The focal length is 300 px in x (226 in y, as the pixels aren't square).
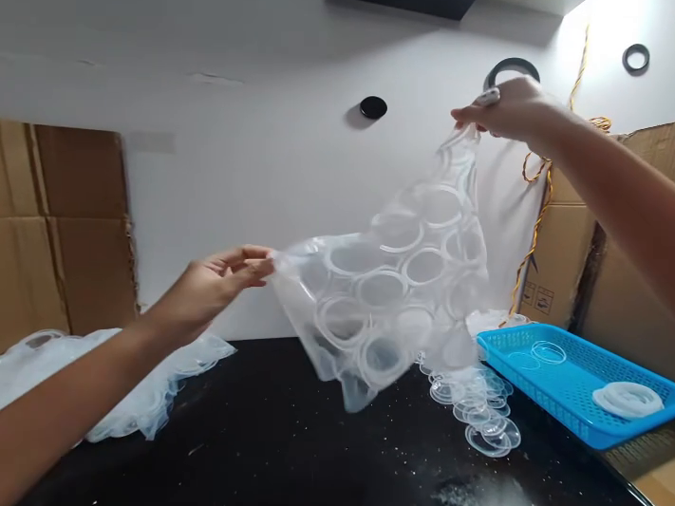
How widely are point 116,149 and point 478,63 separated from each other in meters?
0.712

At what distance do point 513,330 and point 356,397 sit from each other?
0.447 m

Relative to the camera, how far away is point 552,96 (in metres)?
0.545

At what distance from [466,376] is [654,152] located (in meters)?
0.602

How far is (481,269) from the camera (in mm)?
296

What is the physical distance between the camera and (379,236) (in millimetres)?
318

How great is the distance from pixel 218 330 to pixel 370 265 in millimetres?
516

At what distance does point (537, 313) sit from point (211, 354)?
69.7 centimetres

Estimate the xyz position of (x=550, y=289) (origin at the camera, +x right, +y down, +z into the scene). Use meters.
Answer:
(0.479, 0.114, 0.589)

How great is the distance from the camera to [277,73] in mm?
571

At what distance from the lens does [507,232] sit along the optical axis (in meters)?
0.642

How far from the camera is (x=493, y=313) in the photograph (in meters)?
0.635

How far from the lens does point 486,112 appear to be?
20.5 centimetres

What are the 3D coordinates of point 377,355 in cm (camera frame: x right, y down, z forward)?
(4.5, 14.3, 32.2)

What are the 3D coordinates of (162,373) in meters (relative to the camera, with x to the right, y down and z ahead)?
(-0.257, 0.242, 0.549)

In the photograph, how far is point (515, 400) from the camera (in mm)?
449

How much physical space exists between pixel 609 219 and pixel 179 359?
0.664 m

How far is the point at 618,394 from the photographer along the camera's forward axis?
15.74 inches
